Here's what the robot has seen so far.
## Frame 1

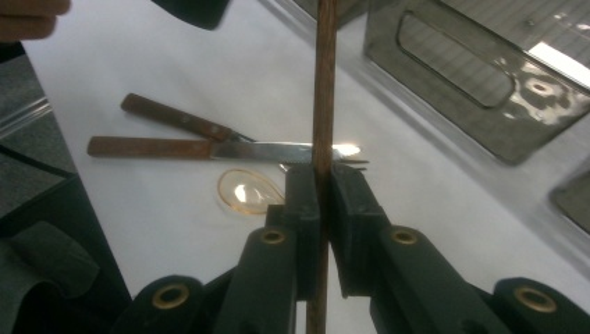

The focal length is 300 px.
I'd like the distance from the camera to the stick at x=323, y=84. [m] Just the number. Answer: 0.081
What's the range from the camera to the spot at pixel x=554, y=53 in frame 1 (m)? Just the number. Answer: 0.244
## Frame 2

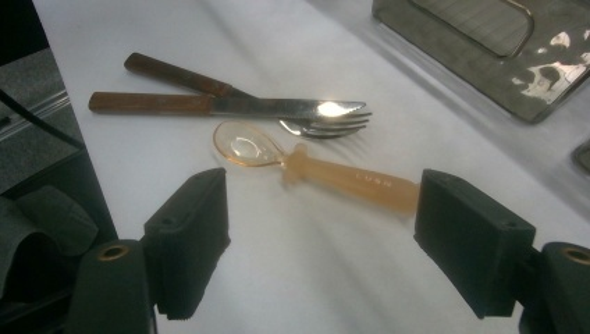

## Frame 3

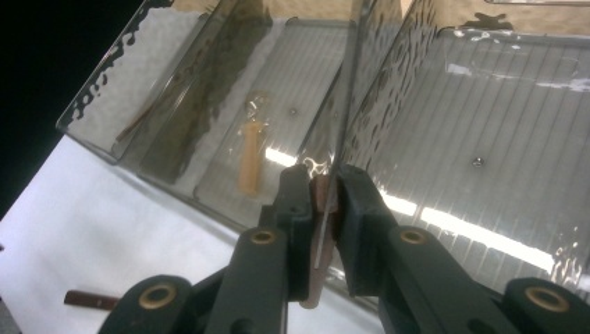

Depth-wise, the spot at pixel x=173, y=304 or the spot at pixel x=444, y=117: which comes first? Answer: spot at pixel x=173, y=304
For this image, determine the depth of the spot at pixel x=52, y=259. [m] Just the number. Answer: 0.395
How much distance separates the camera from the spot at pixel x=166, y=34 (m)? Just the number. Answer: 0.444
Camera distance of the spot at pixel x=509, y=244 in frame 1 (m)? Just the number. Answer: 0.184
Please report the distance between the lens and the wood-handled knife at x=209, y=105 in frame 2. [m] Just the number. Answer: 0.214
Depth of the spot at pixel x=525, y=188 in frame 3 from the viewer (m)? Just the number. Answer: 0.216
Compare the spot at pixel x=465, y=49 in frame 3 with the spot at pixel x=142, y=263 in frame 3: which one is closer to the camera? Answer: spot at pixel x=465, y=49 in frame 3
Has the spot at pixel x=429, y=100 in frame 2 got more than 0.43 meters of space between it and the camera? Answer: no
